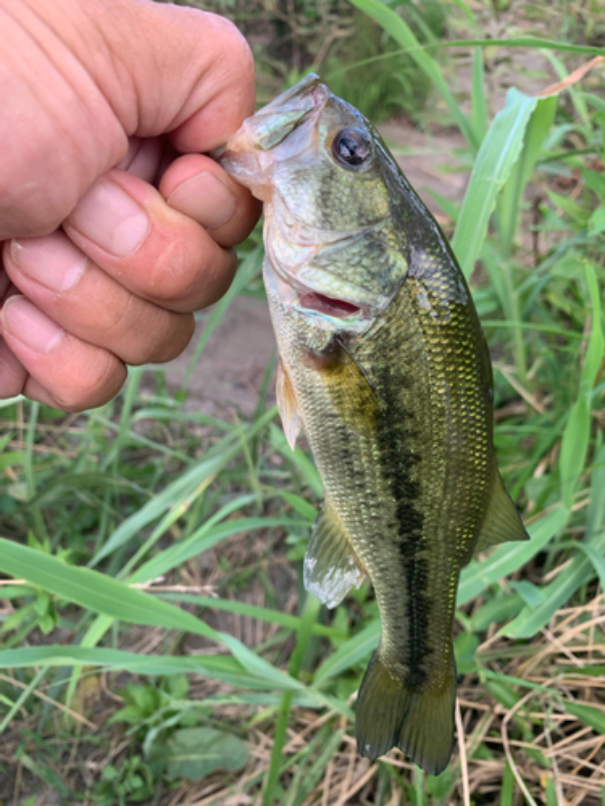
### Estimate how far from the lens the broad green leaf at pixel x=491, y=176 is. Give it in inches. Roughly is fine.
Roughly 10 in

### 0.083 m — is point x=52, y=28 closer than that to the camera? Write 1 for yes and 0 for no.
0

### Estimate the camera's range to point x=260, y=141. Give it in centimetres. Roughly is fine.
Roughly 20 cm

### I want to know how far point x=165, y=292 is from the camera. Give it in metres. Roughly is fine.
Roughly 0.22 m

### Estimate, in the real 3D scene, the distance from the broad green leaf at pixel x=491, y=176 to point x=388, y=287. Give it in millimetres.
Roughly 87 mm

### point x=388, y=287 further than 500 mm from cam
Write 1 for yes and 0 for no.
0

